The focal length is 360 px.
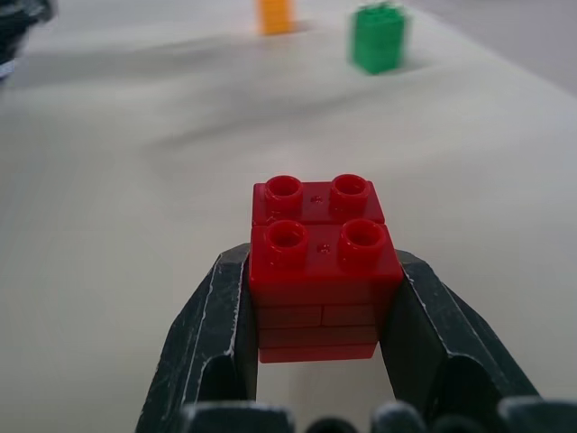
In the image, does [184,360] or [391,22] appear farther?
[391,22]

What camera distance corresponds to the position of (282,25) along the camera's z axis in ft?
1.079

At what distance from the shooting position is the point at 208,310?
0.064 meters

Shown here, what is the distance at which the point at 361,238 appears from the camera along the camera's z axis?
0.248 ft

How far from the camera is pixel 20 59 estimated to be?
33.5cm

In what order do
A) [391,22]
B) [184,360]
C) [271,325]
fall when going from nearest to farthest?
1. [184,360]
2. [271,325]
3. [391,22]

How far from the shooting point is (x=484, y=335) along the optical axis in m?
0.061

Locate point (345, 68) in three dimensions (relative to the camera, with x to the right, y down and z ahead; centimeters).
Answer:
(4.8, -11.8, 28.1)

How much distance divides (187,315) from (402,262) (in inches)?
1.78

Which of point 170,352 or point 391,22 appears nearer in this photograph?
point 170,352

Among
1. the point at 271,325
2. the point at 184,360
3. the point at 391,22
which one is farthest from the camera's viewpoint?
the point at 391,22

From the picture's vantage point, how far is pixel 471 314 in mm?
64

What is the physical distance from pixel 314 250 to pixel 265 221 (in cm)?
1.5

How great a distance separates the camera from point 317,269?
0.071 m

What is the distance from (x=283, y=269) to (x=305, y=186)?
0.091 feet

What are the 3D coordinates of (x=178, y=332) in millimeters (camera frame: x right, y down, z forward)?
(-19, 20, 62)

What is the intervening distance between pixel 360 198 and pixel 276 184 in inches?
0.81

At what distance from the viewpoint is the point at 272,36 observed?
334 mm

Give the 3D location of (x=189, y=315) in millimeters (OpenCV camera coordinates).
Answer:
(-17, 18, 65)

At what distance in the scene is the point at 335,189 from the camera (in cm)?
8.3

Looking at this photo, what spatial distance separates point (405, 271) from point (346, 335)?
0.022 metres

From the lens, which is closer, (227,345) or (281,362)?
(227,345)
